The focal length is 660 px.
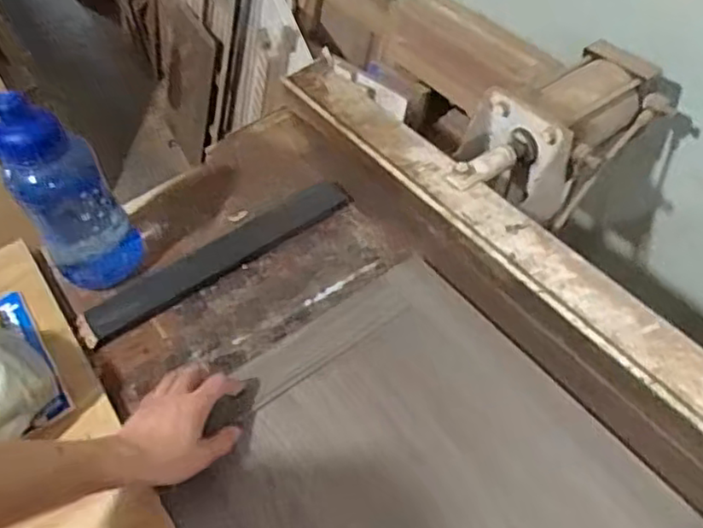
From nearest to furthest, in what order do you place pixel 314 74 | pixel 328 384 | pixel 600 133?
pixel 328 384
pixel 600 133
pixel 314 74

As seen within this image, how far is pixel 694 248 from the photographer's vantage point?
1134 mm

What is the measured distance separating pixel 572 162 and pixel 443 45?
1.943 feet

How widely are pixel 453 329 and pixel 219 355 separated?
271mm

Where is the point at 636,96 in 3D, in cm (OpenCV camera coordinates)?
(38.7, -22.8, 89.9)

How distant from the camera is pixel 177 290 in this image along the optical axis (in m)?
0.82

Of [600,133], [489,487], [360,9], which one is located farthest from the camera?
[360,9]

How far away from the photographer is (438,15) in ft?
4.34

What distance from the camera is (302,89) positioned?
100.5cm

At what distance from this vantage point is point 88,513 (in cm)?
62.4

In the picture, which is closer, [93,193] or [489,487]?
[489,487]

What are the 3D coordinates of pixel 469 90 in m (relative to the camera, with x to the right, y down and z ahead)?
(0.248, -0.364, 1.385)

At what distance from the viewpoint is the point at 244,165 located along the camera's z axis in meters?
0.97

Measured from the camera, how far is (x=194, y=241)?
2.795ft

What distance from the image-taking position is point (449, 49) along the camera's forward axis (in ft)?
4.43

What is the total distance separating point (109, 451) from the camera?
0.56 metres

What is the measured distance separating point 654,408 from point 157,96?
215.9 cm

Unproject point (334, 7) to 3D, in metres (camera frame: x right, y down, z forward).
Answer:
(-0.039, -0.602, 1.553)

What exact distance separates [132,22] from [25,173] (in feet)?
5.89

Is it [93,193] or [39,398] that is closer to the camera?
[39,398]

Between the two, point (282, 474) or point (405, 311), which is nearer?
point (282, 474)

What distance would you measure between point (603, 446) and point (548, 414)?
5.9 cm

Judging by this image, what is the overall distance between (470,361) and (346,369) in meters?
0.14
